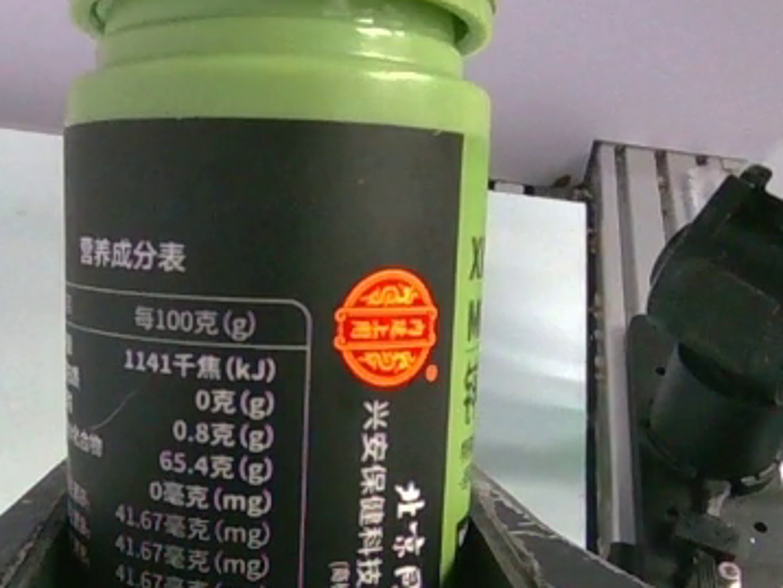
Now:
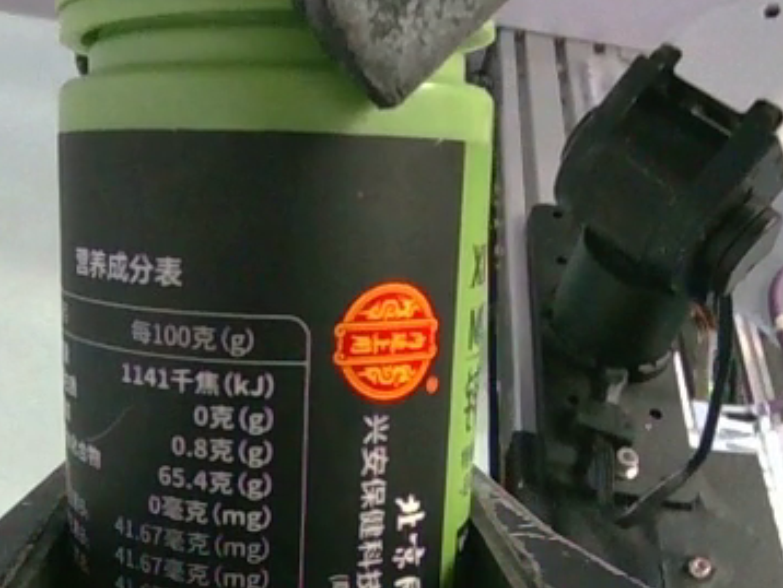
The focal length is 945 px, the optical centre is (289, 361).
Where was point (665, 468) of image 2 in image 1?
[771, 583]
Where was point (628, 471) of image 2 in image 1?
[731, 585]
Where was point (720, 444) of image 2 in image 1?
out of view
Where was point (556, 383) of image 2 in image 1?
[655, 495]
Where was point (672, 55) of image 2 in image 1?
[762, 174]
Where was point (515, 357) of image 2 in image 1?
[613, 468]
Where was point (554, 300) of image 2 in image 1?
[651, 410]
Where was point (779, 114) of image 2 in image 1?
out of view
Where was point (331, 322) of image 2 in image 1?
moved
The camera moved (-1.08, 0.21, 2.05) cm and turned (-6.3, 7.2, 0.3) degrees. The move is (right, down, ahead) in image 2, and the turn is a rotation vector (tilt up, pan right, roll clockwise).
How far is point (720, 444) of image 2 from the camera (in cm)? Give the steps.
Same point in image 1: out of view, so can't triangulate
Depth ≈ 45.5 cm
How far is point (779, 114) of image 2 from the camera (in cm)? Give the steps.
Same point in image 1: out of view, so can't triangulate
Depth ≈ 35.8 cm
